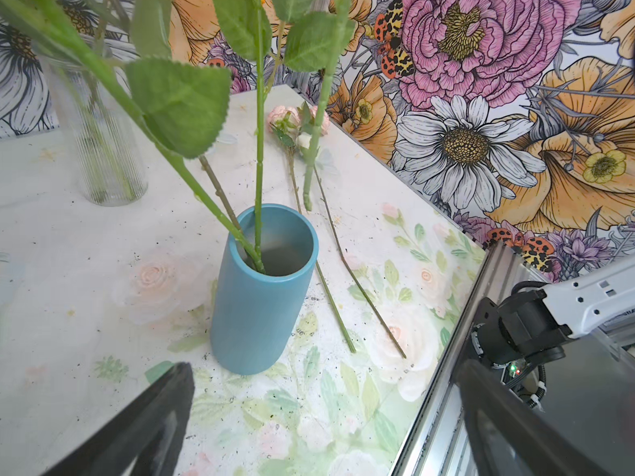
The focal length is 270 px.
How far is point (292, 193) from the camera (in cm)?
56.0
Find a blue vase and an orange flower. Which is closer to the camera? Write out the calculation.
Blue vase: at (260, 300), depth ≈ 21.0 cm
Orange flower: at (363, 112), depth ≈ 80.1 cm
Depths: 21.0 < 80.1
Answer: blue vase
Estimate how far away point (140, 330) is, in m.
0.34
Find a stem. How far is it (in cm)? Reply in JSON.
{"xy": [317, 171], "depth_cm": 62.3}
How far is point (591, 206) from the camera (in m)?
0.56
